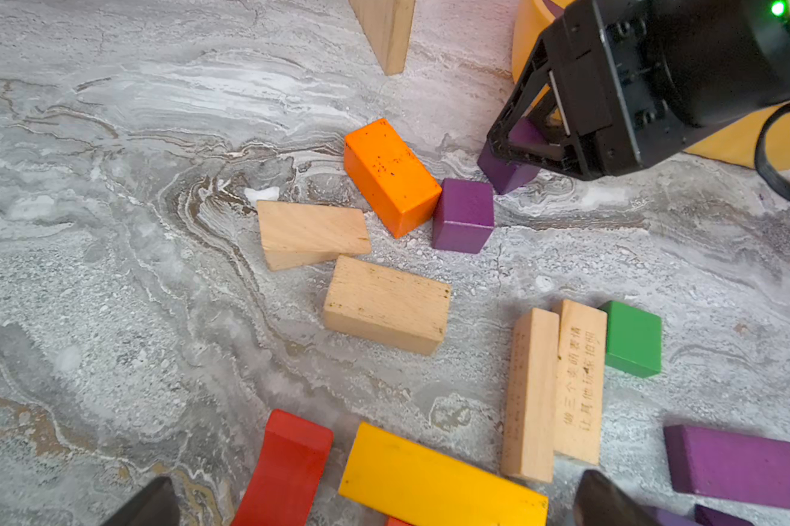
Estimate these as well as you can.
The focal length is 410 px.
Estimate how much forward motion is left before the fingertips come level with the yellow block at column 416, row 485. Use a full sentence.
For the fingertips to be even with the yellow block at column 416, row 485, the arm must advance 56 mm.
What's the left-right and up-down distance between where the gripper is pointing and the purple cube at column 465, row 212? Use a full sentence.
The sideways and vertical offset from the gripper's axis to the purple cube at column 465, row 212 is 48 mm to the right and 10 mm up.
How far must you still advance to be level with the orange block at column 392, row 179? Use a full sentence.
The orange block at column 392, row 179 lies ahead of the gripper tips, along the gripper axis, by 162 mm.
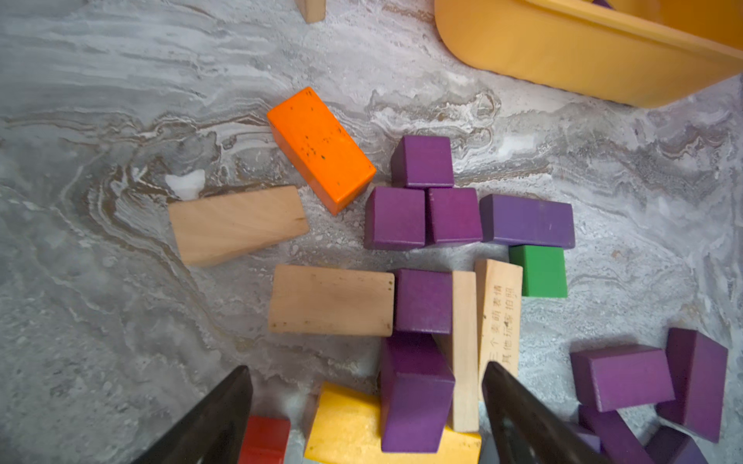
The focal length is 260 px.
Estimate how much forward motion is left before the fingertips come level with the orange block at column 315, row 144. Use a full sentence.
For the fingertips to be even with the orange block at column 315, row 144, the arm must advance 81 mm.
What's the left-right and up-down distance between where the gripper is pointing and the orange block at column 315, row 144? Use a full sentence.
The sideways and vertical offset from the gripper's axis to the orange block at column 315, row 144 is 28 mm to the left and 63 mm up.
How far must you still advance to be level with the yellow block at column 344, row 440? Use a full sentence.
The yellow block at column 344, row 440 lies ahead of the gripper tips, along the gripper axis, by 9 mm.
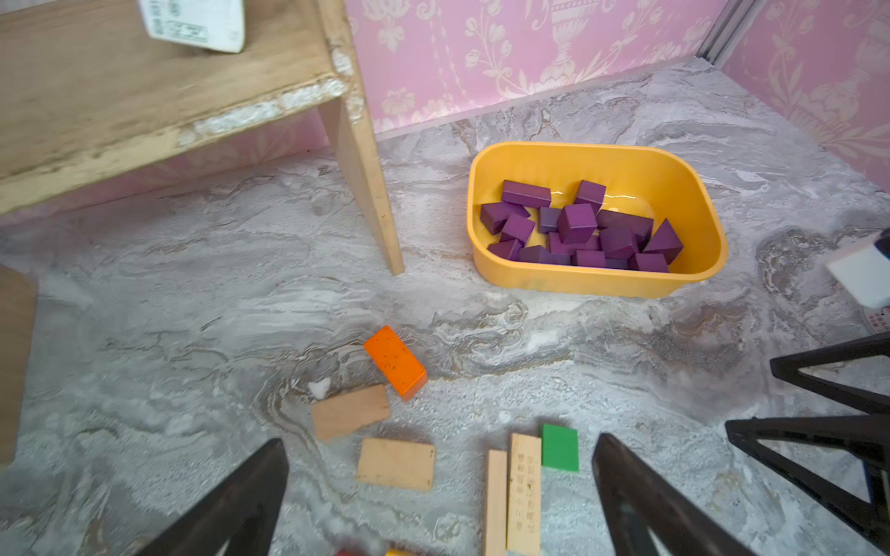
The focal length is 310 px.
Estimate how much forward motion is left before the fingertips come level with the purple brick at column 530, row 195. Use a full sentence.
For the fingertips to be even with the purple brick at column 530, row 195, the arm must advance 318 mm.
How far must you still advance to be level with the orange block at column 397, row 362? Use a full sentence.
The orange block at column 397, row 362 lies ahead of the gripper tips, along the gripper axis, by 157 mm.
